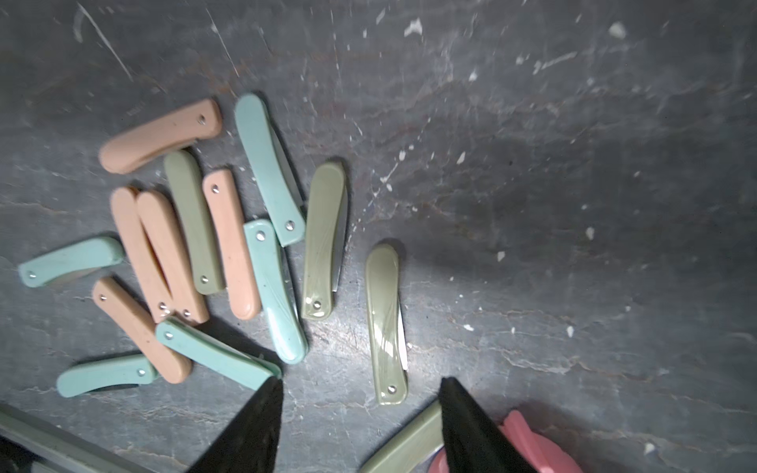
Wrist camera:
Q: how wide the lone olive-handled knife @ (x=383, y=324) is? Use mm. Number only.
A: 24
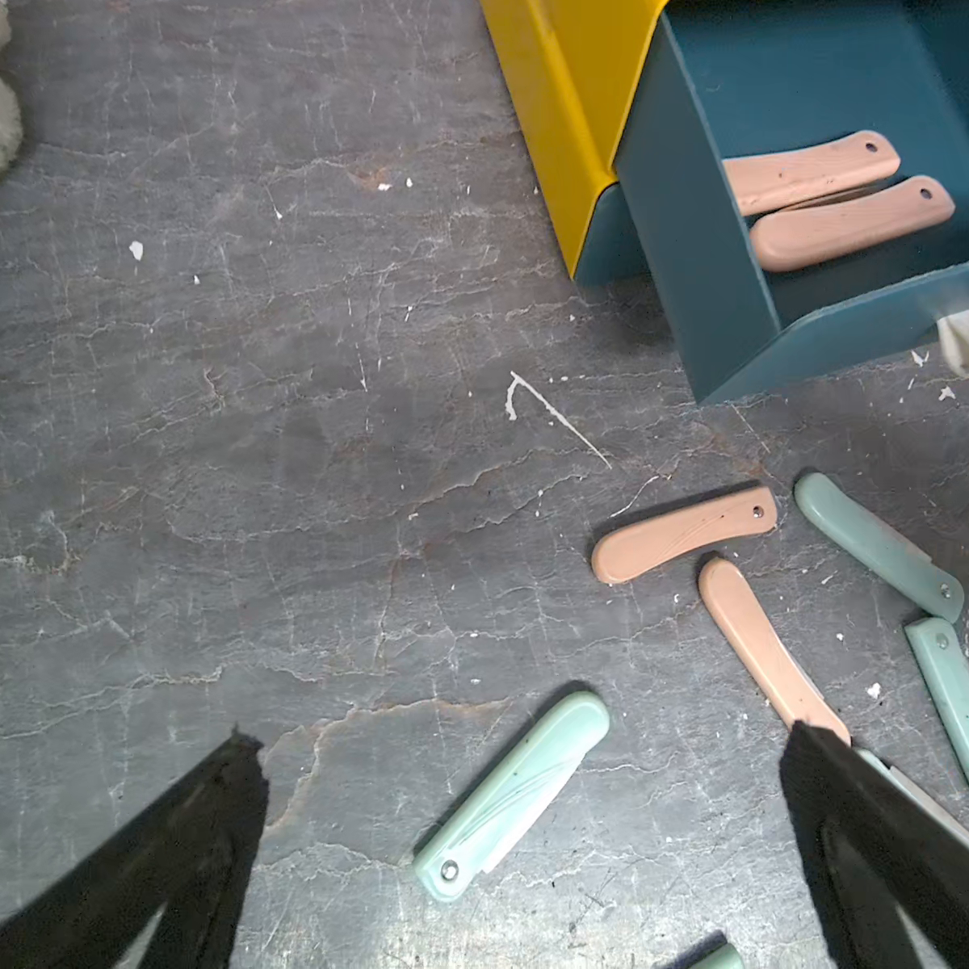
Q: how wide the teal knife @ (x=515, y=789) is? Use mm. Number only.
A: 27
